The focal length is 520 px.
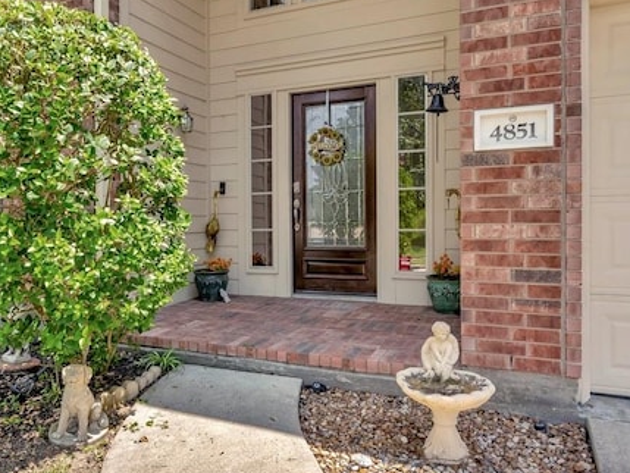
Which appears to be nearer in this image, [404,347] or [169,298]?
[169,298]

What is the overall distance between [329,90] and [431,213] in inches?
60.4

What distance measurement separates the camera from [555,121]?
2.66 m

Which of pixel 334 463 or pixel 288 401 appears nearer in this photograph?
pixel 334 463

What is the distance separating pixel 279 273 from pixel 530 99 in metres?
3.05

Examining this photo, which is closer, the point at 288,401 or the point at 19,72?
the point at 19,72

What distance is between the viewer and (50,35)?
2.42m

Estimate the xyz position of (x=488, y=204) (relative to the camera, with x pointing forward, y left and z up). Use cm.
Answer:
(280, -89, 16)

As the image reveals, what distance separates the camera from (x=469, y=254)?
2863 mm

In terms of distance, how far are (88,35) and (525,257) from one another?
2.48 m

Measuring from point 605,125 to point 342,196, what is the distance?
2.52 meters

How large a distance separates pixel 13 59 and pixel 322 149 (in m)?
3.11

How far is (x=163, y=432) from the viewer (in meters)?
2.50

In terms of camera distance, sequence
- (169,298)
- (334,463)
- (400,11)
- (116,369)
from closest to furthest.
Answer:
(334,463)
(169,298)
(116,369)
(400,11)

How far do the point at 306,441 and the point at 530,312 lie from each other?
51.3 inches

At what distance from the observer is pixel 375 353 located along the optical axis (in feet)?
10.4

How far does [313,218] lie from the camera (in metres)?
5.18

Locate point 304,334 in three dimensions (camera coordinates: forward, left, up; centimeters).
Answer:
(366, 8, -68)

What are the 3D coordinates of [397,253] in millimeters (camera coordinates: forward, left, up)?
(4832, -734, -153)

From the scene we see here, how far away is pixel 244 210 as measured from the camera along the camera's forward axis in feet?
17.3

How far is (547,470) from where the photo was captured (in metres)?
2.29

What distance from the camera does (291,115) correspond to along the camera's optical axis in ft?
17.0

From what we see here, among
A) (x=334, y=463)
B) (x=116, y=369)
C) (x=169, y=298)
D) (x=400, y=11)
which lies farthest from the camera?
(x=400, y=11)
